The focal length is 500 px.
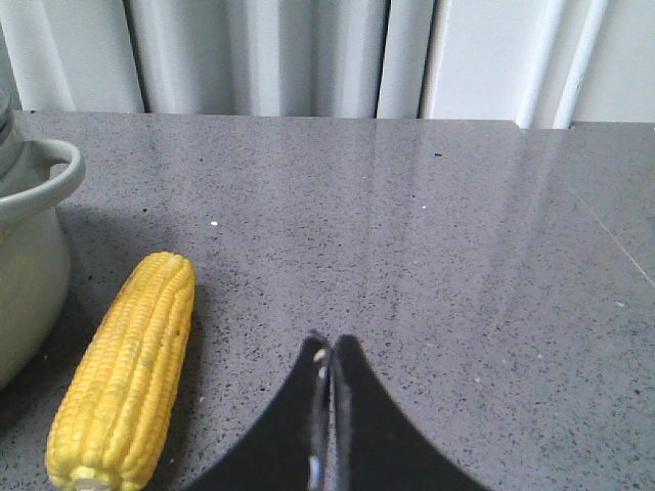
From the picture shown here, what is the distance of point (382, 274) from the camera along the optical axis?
0.389 metres

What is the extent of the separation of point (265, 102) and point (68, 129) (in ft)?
0.774

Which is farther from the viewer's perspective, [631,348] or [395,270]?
[395,270]

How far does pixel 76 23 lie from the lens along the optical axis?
57.9cm

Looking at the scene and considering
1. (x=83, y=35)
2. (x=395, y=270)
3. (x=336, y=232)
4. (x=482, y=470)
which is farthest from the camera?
(x=83, y=35)

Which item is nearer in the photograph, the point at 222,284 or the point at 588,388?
the point at 588,388

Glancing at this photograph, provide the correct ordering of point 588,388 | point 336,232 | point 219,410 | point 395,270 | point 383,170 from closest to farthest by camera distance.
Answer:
point 219,410 < point 588,388 < point 395,270 < point 336,232 < point 383,170

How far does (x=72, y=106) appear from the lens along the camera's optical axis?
0.637 metres

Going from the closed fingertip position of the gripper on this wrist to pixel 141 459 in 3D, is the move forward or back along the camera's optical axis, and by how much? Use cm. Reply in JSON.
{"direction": "forward", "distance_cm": 10.8}

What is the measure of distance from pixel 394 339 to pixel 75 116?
0.503 metres

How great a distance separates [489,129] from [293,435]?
61.9 centimetres

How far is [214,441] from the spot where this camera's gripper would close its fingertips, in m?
0.181

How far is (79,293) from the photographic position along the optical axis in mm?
359

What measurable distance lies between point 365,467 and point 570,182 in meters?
0.531

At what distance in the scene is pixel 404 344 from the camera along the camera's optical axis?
33.0 centimetres

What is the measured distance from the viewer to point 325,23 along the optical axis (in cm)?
62.5

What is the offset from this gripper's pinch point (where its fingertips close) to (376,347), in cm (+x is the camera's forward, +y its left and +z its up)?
(21.0, -2.8, -4.2)

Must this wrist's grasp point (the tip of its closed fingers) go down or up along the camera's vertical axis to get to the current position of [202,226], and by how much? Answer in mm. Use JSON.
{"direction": "up", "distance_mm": 39}

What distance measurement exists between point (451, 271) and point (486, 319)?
5.5cm

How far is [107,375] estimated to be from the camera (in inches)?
9.52

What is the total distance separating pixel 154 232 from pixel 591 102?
1.847ft

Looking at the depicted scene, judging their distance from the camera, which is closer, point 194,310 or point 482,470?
point 482,470

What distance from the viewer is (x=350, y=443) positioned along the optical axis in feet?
0.235

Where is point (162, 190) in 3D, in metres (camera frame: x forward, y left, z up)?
(0.482, 0.163, 0.042)

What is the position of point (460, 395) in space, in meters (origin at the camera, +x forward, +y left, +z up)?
(0.298, -0.076, -0.095)

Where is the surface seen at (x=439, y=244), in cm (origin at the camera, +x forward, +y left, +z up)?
(42.6, -9.2, -0.9)

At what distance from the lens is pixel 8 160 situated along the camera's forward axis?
0.253m
